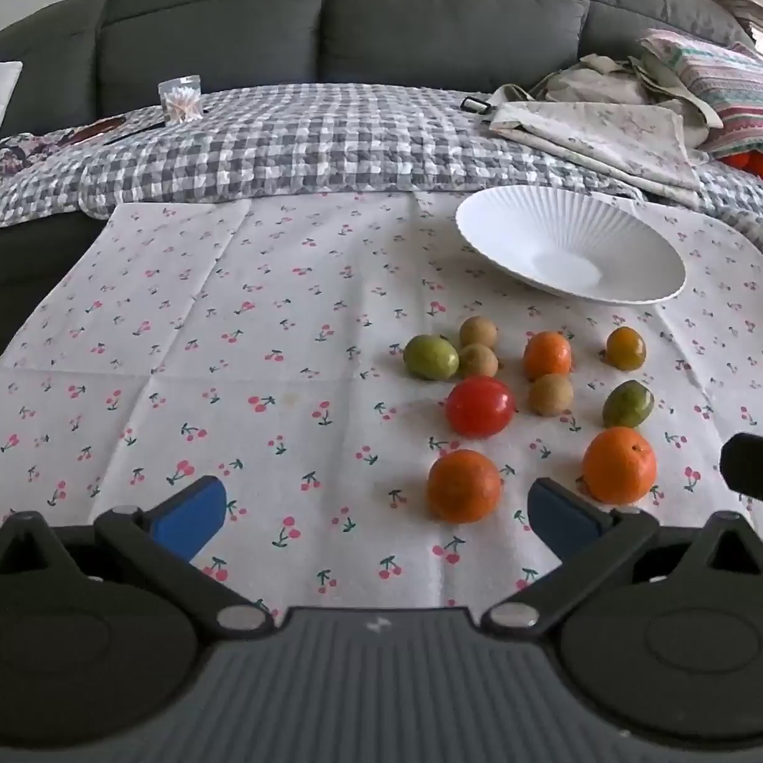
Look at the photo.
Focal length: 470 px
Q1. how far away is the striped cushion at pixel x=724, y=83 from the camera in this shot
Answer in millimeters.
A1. 500 millimeters

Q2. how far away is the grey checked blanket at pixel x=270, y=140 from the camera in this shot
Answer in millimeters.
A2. 507 millimeters

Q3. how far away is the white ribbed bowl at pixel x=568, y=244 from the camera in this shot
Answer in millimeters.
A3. 411 millimeters

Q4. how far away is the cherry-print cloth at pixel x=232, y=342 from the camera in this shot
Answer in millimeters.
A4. 326 millimeters

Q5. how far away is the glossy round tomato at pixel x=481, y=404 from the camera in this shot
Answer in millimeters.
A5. 248 millimeters

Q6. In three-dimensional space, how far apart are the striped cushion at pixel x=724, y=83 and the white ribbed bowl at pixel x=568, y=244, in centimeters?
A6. 54.8 centimeters

